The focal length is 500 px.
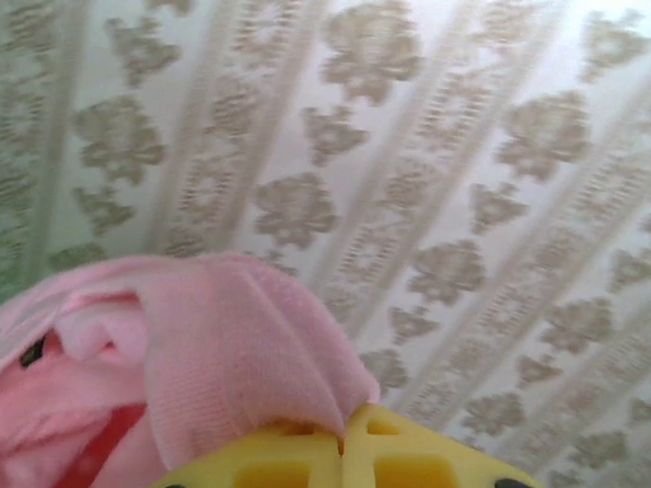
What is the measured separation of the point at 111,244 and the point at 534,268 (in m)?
0.359

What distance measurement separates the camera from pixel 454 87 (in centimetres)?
34.0

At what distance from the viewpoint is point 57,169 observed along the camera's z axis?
0.382 m

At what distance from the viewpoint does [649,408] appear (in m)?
0.506

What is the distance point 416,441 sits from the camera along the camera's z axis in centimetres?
7.5

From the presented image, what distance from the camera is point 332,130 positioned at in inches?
14.12

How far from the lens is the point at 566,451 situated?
54.7cm

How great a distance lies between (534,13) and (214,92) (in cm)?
21.8

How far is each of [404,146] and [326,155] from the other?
59 mm

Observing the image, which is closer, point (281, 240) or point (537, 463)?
point (281, 240)

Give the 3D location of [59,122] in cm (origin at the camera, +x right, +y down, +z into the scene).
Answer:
(-19.5, -8.9, 36.2)

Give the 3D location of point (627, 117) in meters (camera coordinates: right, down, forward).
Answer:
(0.215, -0.090, 0.347)

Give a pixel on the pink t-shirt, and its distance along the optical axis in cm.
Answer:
(219,360), 9.7 cm

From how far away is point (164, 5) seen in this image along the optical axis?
1.044 ft

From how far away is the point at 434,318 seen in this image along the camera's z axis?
45.0 centimetres

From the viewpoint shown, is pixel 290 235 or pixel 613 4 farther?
pixel 290 235

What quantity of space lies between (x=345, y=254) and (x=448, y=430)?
0.252 metres

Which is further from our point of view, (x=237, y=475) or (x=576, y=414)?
(x=576, y=414)
